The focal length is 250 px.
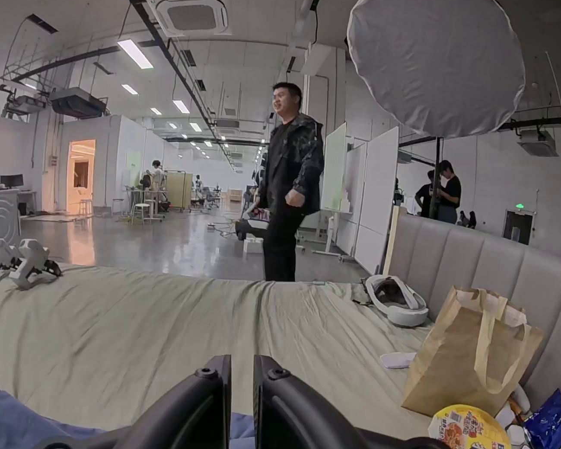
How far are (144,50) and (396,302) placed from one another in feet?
17.47

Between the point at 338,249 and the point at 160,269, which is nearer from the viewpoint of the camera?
the point at 160,269

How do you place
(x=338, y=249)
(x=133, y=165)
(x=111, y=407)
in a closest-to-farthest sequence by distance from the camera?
(x=111, y=407), (x=338, y=249), (x=133, y=165)

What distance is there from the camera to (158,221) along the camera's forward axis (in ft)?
17.27

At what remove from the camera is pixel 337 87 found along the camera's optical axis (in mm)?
5826

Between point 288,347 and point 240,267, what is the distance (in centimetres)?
237.3

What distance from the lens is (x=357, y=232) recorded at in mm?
3541

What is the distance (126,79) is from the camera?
549.5cm

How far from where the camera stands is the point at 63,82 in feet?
14.15

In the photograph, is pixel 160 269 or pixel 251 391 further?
pixel 160 269

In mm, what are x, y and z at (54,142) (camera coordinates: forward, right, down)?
(4985, -6509, -2802)

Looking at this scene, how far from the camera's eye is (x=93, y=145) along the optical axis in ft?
18.50

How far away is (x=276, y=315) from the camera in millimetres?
715

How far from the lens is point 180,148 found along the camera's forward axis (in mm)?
6699

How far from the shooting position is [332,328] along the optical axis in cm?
67.2

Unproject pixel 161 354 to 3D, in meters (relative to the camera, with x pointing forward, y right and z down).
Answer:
(0.439, -0.254, 0.280)

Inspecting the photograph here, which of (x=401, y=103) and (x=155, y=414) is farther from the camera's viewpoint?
(x=401, y=103)

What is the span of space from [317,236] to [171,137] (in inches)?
206.38

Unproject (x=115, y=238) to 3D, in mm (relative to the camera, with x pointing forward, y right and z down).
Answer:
(3474, -2729, 167)

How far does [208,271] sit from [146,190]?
4.09 m

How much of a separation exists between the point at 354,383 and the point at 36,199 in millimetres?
8213

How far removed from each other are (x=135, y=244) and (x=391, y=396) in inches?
149.71

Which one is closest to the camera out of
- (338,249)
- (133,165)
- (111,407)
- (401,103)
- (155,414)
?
(155,414)
